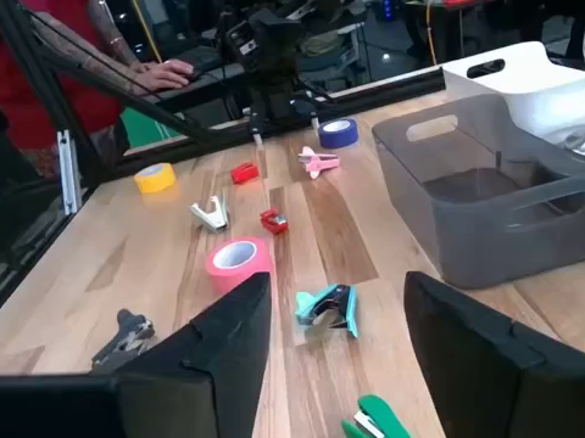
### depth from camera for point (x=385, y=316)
11.6 inches.

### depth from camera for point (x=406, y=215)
14.8 inches.

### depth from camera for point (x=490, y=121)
16.1 inches.

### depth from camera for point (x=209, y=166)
26.7 inches.

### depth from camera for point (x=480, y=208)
9.7 inches.

